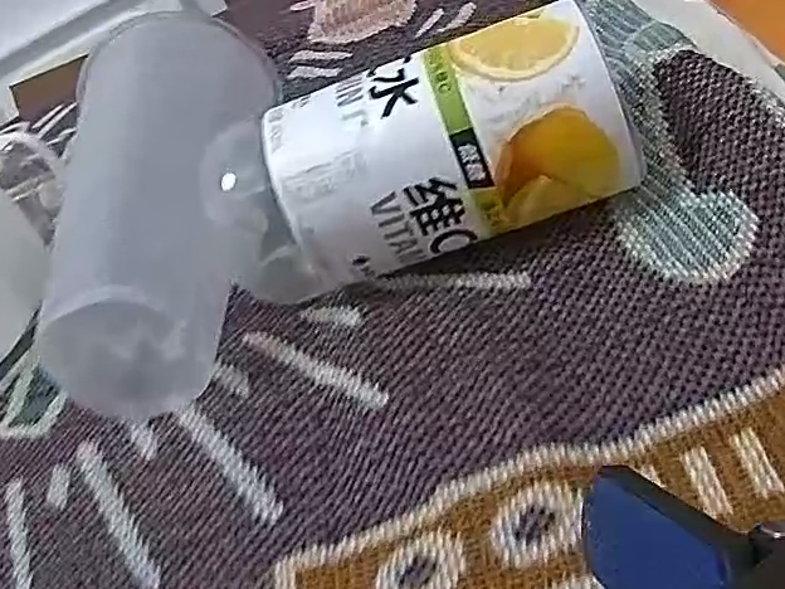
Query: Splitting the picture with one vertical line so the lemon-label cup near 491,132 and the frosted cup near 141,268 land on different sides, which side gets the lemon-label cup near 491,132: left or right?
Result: right
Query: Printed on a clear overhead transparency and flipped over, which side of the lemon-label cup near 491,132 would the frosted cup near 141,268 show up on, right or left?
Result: right
